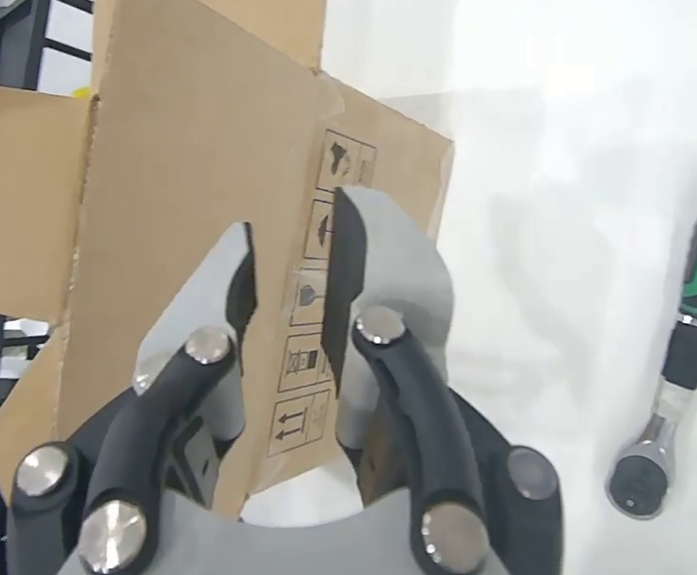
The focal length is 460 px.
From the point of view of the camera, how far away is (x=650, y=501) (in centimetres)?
27.4

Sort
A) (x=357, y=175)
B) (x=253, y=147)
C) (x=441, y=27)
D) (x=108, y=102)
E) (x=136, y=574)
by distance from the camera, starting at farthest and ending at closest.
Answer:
(x=441, y=27) > (x=357, y=175) > (x=253, y=147) > (x=108, y=102) > (x=136, y=574)

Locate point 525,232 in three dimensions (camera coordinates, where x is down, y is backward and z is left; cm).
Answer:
(-3.3, -32.8, -11.9)

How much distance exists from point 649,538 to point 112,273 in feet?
1.058

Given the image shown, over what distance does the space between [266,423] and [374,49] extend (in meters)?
0.316

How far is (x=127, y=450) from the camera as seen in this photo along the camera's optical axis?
0.069 meters

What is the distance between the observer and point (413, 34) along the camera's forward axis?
1.198ft

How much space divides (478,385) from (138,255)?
10.47 inches

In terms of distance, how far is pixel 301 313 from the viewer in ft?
0.855

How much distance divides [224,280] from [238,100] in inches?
4.22

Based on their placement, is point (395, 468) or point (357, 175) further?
point (357, 175)

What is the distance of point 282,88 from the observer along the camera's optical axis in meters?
0.196

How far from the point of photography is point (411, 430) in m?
0.076

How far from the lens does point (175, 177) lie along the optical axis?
0.167m

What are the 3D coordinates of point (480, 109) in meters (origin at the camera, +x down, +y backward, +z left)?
(-0.126, -0.337, -0.097)

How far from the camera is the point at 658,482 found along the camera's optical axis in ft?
0.892

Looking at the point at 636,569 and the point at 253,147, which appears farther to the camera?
the point at 636,569

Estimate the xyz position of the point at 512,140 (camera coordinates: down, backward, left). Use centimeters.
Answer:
(-9.9, -32.6, -11.5)

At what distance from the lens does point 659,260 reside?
282 millimetres

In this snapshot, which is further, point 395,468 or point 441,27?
point 441,27

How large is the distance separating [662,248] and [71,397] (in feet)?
1.019

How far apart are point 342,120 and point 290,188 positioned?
0.050m

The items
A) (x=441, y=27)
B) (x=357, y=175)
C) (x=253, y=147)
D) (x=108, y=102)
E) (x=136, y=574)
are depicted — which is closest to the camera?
(x=136, y=574)
